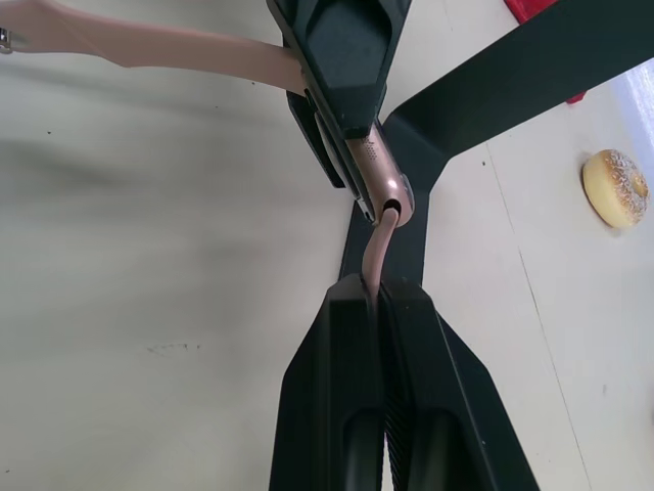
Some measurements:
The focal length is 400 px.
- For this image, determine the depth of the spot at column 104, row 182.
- 144 mm
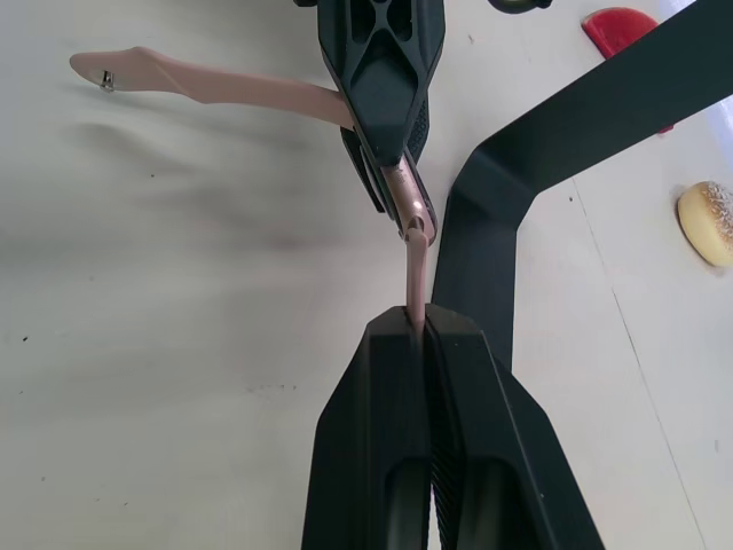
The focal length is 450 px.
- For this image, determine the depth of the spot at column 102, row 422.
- 130 mm
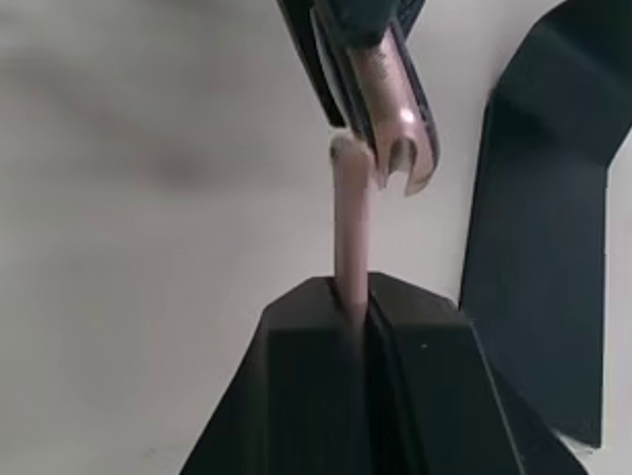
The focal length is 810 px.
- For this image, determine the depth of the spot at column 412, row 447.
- 65 mm
